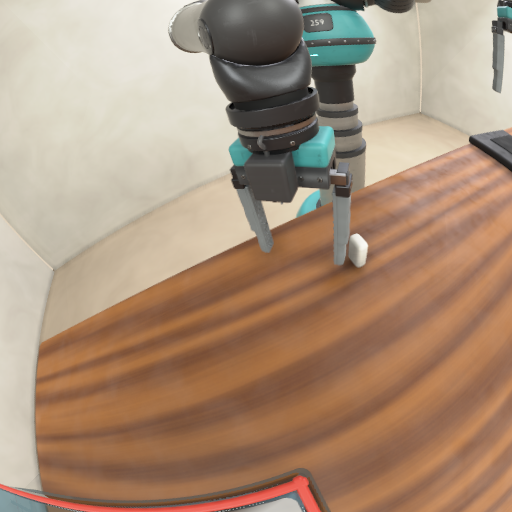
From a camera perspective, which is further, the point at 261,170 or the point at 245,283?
the point at 245,283

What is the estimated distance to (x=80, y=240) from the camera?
5.966 feet

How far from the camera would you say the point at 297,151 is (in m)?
0.162

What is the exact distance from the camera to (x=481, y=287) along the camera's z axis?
0.200 meters

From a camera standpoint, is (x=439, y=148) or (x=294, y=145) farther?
(x=439, y=148)

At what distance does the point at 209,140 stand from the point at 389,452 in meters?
1.981

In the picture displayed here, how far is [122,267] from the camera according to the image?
1569 millimetres

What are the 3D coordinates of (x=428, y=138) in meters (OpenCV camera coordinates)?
(1.657, -1.129, 1.726)

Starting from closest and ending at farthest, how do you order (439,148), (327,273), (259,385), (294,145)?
(294,145)
(259,385)
(327,273)
(439,148)

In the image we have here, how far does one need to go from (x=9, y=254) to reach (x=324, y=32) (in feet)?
8.074

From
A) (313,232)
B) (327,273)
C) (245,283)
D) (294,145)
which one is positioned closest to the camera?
(294,145)

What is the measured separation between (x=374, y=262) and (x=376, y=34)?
255.3cm

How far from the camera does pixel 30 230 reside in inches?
59.40

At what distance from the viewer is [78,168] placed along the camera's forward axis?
1431mm

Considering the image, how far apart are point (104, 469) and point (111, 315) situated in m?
0.226

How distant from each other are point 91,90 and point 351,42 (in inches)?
65.85

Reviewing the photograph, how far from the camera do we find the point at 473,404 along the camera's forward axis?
0.133 m

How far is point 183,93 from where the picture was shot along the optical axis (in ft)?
4.612

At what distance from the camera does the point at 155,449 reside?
0.602 feet

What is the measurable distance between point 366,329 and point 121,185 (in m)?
1.993

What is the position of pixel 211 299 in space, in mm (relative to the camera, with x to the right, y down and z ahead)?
(-55, 54, 294)

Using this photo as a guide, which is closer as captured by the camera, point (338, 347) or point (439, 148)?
point (338, 347)

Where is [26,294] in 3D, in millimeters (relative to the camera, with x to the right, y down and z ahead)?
(-1927, 323, 1371)
